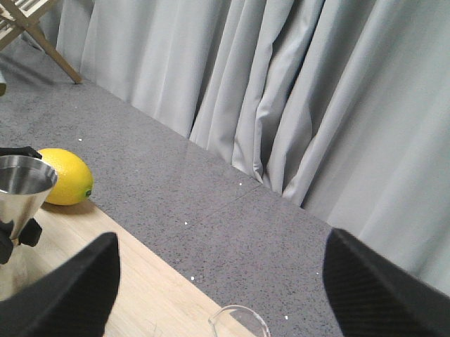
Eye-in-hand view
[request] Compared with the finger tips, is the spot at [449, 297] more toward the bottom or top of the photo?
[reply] Bottom
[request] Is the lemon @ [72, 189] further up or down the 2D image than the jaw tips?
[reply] Up
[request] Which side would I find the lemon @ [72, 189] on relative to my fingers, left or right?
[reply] left
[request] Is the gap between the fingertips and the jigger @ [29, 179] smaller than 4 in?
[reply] No
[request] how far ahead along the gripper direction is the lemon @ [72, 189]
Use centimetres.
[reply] 27.1
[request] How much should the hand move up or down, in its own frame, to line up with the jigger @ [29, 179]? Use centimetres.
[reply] down by 3.5
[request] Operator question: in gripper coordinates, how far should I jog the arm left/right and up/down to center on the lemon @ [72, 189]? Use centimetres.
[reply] left by 17.7, down by 10.2
